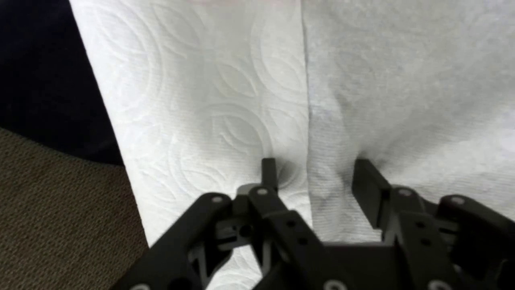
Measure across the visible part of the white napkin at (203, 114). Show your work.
Physical span ≈ 10.1 cm
Edge pixels: (112, 122), (307, 107)
Apparent span = √((307 − 112)² + (122 − 107)²) = 196 px
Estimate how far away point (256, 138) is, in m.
0.153
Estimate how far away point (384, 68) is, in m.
0.147
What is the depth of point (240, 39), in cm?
13.5
